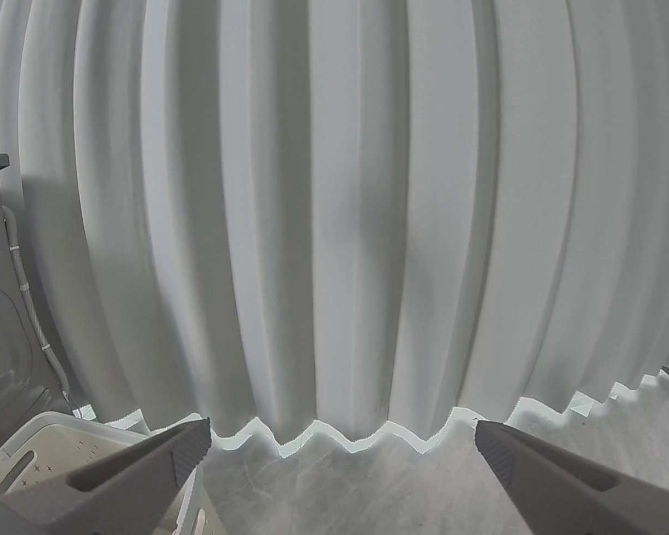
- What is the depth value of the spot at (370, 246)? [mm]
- 557 millimetres.
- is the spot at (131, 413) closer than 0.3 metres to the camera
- No
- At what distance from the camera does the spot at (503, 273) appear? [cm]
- Somewhere near 62.3 centimetres.
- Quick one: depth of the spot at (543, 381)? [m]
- Estimated at 0.712 metres.
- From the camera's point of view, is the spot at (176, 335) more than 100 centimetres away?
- No
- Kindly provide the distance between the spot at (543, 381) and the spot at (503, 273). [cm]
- 41.7 centimetres
